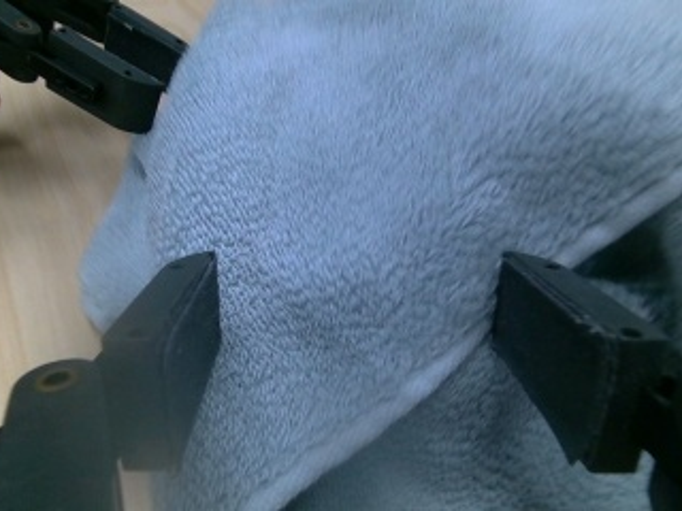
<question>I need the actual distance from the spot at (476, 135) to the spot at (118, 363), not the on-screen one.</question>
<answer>10.3cm</answer>
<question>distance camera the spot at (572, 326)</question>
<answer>7.0cm</answer>
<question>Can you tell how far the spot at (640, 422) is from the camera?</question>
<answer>6.4cm</answer>
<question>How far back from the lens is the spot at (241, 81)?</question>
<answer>15.3cm</answer>
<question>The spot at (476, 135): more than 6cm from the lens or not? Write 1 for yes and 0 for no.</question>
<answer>1</answer>
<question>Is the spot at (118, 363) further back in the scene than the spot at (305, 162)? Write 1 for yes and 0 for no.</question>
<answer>0</answer>
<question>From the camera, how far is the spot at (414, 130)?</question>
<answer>13.3cm</answer>
